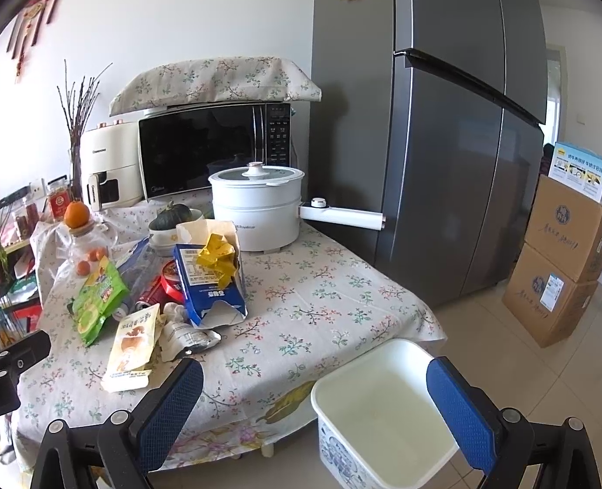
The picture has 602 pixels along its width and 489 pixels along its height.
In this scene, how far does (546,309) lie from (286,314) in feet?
3.211

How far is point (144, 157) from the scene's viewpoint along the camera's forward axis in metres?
0.640

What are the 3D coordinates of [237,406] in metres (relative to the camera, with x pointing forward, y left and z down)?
(0.295, 0.086, 0.206)

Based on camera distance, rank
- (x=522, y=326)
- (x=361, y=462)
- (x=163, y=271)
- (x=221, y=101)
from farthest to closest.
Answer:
1. (x=522, y=326)
2. (x=221, y=101)
3. (x=163, y=271)
4. (x=361, y=462)

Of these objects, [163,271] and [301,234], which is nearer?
[163,271]

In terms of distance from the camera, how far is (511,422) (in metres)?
0.048

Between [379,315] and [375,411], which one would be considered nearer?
[379,315]

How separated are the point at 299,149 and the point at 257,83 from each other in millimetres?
470

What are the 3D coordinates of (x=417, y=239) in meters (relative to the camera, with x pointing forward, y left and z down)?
(0.676, -0.313, -0.021)

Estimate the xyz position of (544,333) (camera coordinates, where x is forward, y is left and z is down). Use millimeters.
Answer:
(661, -929, 299)

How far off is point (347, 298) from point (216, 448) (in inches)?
13.68

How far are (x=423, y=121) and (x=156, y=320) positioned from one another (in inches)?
26.25

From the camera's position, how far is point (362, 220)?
0.604m

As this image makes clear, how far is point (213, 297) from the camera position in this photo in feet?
1.334

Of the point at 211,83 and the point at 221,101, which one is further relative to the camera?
the point at 221,101

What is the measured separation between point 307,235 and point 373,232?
0.604 feet

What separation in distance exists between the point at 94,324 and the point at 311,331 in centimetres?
37.4

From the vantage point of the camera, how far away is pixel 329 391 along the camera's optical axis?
379mm

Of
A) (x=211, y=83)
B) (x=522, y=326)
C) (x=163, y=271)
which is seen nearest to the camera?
(x=163, y=271)

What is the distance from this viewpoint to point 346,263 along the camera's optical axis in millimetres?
593

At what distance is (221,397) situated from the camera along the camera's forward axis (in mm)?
289

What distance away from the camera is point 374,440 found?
44.2 centimetres

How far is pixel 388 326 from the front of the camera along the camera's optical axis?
1.340ft
